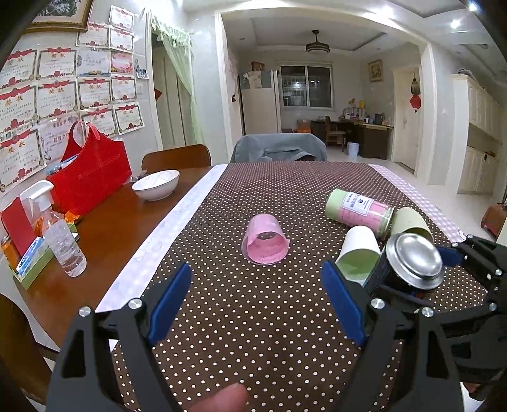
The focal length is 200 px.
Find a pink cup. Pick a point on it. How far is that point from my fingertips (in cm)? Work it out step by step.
Where the fingertips would meet: at (254, 263), depth ~ 13.1 cm
Pink cup: at (265, 242), depth ~ 30.4 cm
Forward = object depth - fingertip depth = 30.4 - 13.1 = 17.3 cm
Right of the fingertips ~ 1.7 cm
Down from the fingertips ~ 1.2 cm
Total distance = sqrt(forward**2 + right**2 + down**2) = sqrt(17.3**2 + 1.7**2 + 1.2**2) = 17.4 cm
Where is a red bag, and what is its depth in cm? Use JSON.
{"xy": [90, 176], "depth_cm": 56.5}
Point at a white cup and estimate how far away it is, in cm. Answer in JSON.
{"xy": [360, 255], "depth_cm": 23.5}
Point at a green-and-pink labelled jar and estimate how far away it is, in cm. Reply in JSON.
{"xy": [360, 208], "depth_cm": 32.4}
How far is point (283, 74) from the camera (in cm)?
399.5
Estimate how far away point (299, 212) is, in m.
0.434
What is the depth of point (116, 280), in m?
0.273
